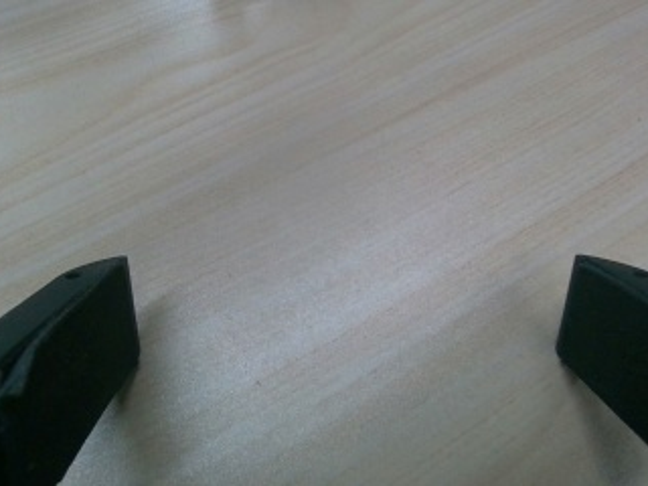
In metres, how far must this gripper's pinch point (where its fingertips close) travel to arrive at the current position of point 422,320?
0.023

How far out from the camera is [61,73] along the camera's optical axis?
0.135m

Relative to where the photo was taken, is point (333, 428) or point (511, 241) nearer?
point (333, 428)

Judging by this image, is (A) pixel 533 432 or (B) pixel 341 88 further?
(B) pixel 341 88

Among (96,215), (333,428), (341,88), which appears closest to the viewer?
(333,428)

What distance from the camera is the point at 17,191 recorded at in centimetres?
11.6

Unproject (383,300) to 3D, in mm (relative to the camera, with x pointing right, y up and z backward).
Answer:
(14, -14, -106)

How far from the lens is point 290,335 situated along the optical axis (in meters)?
0.101

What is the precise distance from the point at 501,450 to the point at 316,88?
108 millimetres

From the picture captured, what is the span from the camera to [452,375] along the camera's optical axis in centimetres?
9.9

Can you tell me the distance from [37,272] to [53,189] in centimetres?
2.5

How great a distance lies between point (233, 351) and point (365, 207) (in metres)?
0.050

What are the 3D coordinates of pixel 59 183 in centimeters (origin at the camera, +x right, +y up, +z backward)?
(-7.3, 1.6, -11.7)

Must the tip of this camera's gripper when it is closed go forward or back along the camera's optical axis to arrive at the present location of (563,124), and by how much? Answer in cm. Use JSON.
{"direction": "forward", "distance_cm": 1.9}

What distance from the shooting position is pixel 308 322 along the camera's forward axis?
103 millimetres

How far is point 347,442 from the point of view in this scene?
92 millimetres

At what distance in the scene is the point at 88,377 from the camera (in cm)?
6.9

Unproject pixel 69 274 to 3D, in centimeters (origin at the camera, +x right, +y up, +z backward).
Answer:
(-4.5, -0.6, -7.5)

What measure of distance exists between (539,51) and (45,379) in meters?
0.162

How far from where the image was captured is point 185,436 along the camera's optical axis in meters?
0.091

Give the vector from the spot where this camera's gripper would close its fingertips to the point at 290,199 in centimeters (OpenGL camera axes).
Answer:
(-1.3, 1.9, -0.4)

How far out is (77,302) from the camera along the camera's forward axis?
67mm

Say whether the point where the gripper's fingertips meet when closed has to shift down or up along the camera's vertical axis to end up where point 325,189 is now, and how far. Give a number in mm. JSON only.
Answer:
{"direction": "up", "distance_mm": 22}

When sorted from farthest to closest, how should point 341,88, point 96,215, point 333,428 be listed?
point 341,88
point 96,215
point 333,428

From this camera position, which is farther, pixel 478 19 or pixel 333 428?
pixel 478 19

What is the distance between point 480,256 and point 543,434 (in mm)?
42

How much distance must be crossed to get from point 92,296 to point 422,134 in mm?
98
